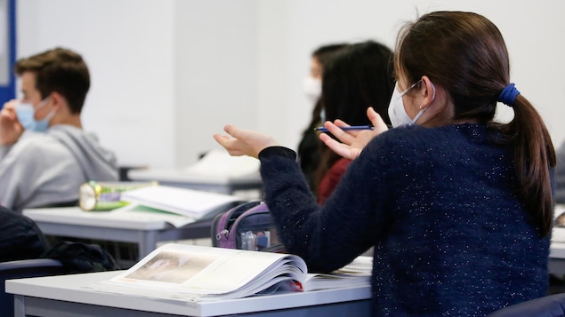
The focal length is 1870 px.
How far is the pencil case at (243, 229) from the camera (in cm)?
413.5
